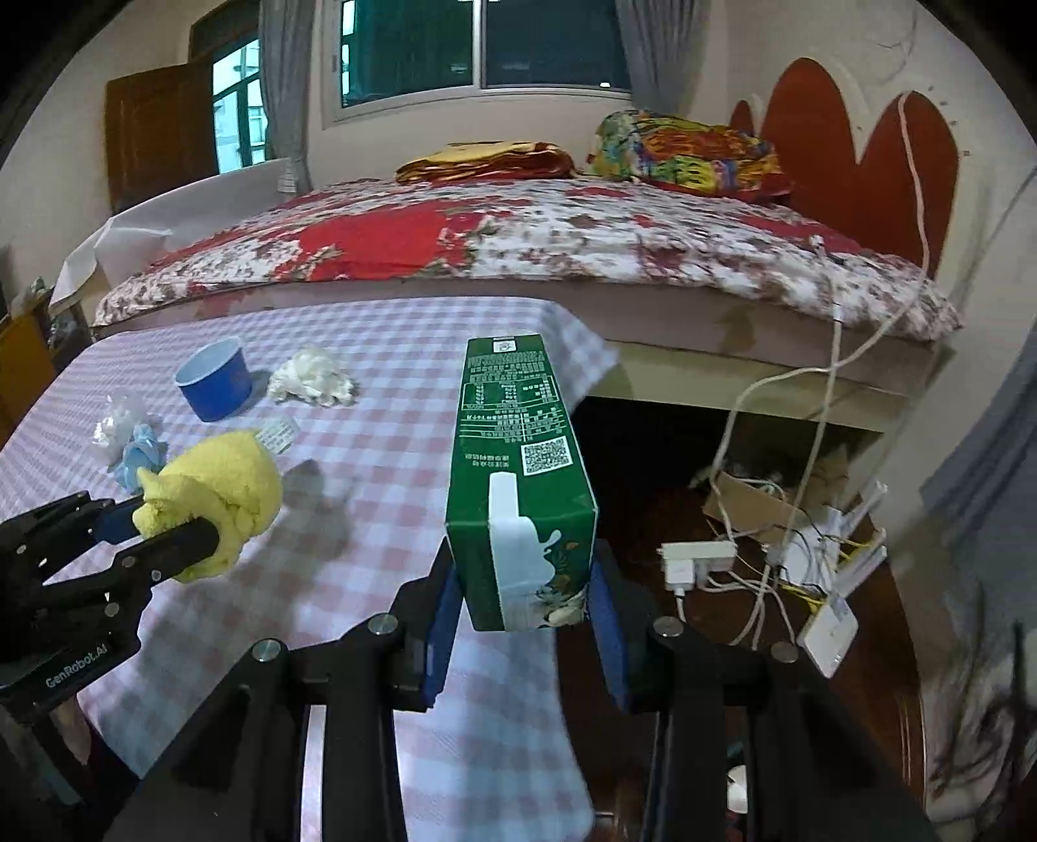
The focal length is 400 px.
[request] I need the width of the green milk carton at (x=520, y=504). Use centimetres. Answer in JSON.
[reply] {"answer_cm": 3.7}
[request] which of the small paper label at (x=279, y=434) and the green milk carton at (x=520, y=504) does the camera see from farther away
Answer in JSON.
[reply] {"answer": "small paper label"}
